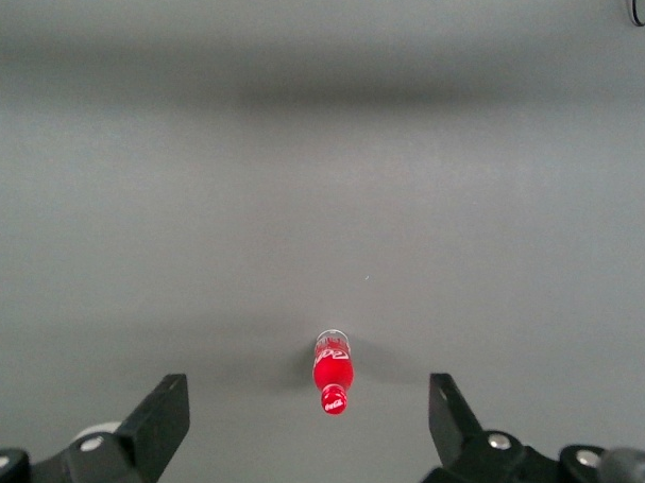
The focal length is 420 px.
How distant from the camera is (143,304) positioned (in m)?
0.634

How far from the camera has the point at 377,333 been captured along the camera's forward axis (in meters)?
0.632

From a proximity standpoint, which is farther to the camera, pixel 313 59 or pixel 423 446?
pixel 423 446

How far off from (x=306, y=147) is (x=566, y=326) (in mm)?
469

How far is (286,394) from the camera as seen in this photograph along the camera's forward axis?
2.104 feet

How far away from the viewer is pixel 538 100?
598 mm

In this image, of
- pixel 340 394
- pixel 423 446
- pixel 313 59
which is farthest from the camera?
pixel 423 446

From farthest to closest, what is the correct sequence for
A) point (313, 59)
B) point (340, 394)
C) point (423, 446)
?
1. point (423, 446)
2. point (313, 59)
3. point (340, 394)

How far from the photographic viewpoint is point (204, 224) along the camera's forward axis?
622 millimetres

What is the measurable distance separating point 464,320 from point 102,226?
0.551 metres

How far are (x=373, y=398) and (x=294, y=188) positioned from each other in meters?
0.338

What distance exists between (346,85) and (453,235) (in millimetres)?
267

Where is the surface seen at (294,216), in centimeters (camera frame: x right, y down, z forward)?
(-4.0, -3.7, 62.0)

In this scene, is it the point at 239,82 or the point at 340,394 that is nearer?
the point at 340,394

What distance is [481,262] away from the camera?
0.618 m

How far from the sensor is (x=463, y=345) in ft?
2.068

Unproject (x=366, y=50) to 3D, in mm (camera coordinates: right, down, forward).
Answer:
(62, -272, 597)

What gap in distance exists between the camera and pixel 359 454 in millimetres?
652

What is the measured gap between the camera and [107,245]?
0.628 metres

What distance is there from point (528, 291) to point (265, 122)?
46.0cm

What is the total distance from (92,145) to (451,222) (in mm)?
530

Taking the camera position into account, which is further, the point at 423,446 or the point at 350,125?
the point at 423,446

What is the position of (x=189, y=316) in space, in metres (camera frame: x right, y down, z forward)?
(-0.197, 0.112, 0.634)
